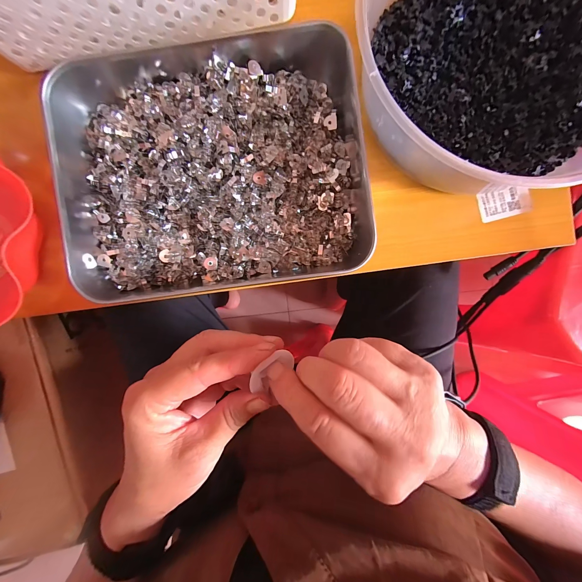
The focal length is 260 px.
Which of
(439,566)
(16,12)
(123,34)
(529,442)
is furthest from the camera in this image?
(529,442)

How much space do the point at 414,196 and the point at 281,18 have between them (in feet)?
0.666

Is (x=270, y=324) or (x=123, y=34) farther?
(x=270, y=324)

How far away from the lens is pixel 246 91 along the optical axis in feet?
0.716

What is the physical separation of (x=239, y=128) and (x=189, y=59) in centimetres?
7.3

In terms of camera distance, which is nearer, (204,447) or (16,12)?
(204,447)

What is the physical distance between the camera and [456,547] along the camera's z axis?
0.458ft

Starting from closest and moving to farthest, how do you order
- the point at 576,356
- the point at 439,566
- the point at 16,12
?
the point at 439,566, the point at 16,12, the point at 576,356

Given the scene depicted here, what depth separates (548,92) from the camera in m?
0.221

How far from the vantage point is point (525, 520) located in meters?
0.178

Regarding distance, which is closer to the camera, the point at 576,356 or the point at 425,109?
the point at 425,109

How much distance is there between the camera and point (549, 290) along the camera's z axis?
295 mm

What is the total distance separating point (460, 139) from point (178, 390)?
297mm

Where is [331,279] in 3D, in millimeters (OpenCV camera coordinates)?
(113, -32, 707)

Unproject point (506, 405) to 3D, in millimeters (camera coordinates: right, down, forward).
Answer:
(520, 277, 616)

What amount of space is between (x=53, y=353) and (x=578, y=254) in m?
0.647

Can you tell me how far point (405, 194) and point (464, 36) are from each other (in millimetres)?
138

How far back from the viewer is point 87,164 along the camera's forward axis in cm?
23.8

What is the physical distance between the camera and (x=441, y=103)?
22.5cm

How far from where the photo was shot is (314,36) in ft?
0.680

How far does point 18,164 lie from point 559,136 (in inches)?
21.68

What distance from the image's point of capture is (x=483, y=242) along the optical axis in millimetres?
247

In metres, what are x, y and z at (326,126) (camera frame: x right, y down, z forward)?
(0.032, -0.149, 0.230)
